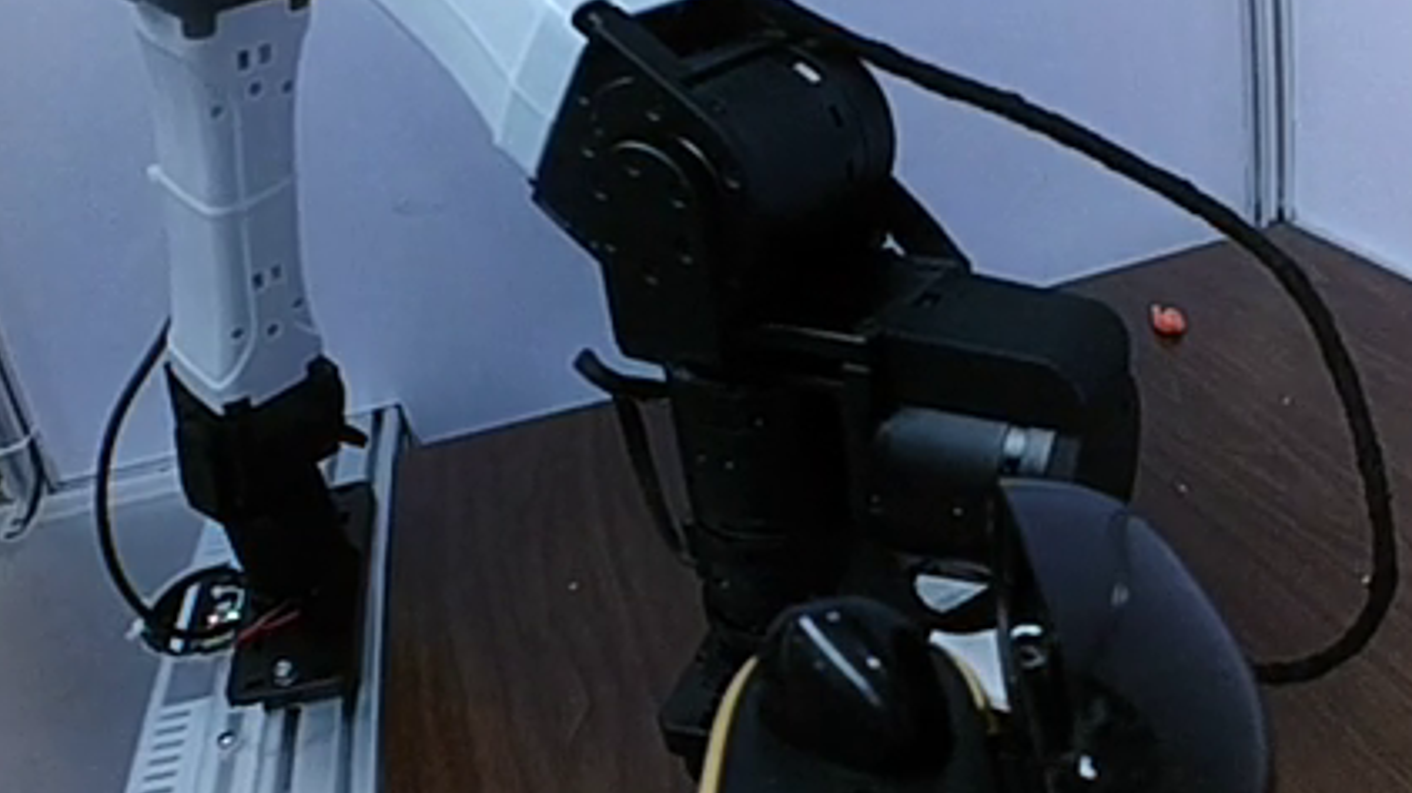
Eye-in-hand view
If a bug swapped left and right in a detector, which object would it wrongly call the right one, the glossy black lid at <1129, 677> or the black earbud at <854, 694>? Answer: The black earbud.
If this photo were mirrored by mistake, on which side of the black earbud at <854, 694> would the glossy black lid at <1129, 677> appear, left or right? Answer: Left.
